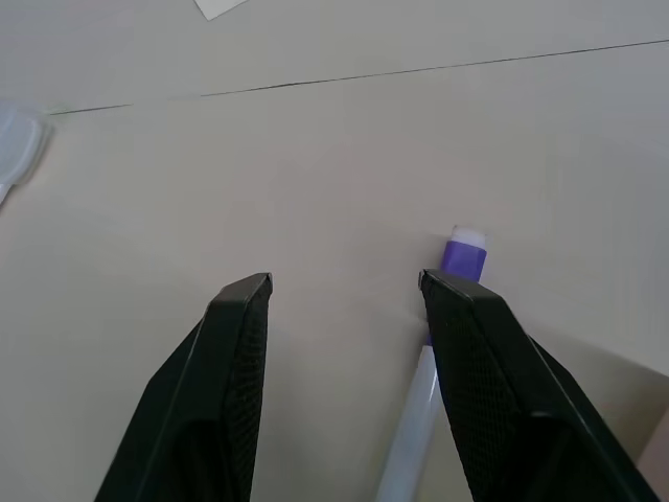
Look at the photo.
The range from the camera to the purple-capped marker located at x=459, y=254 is 13.4 cm.
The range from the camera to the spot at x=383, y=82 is 18.7 cm.
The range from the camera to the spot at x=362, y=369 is 13.0 cm.
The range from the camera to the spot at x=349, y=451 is 12.2 cm.
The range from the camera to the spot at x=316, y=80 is 19.6 cm.
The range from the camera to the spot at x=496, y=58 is 17.9 cm.
